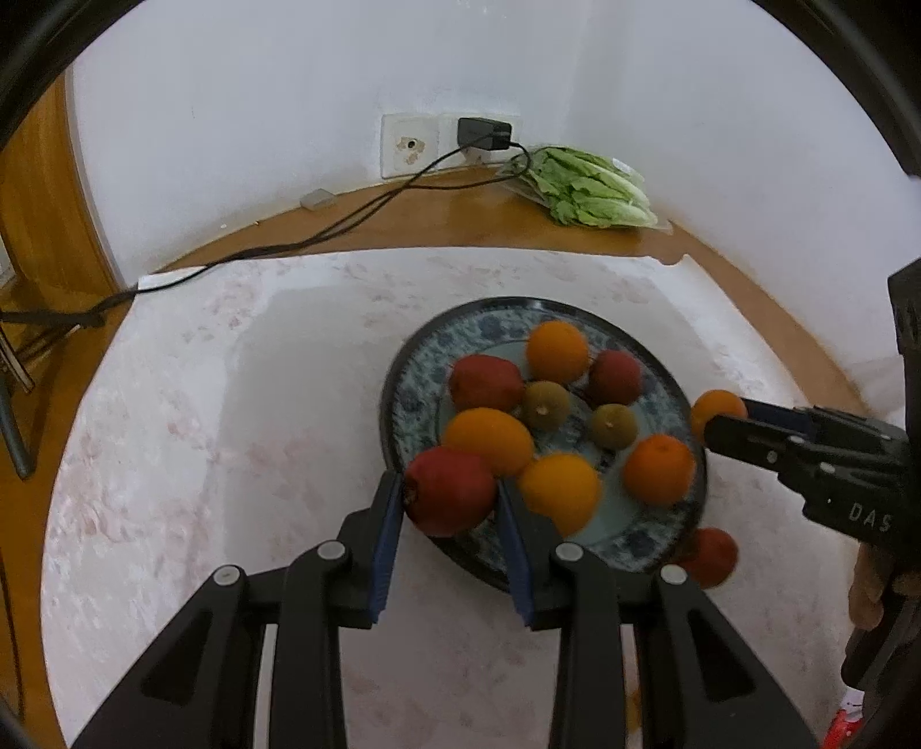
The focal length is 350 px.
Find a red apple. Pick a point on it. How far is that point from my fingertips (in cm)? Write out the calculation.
Where the fingertips would meet: at (445, 485), depth ≈ 13.1 cm
Red apple: at (451, 499), depth ≈ 10.5 cm
Forward = object depth − fingertip depth = 10.5 − 13.1 = -2.6 cm
Right of the fingertips ≈ 0.2 cm
Down from the fingertips ≈ -0.2 cm
Distance = √(forward² + right² + down²) = √((-2.6)² + 0.2² + (-0.2)²) = 2.6 cm
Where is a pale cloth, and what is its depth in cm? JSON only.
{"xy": [231, 403], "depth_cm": 16.7}
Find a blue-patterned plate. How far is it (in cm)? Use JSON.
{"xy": [415, 368], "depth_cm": 17.5}
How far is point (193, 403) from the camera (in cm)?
16.3
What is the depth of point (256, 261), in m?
0.256
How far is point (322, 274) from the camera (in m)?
0.250
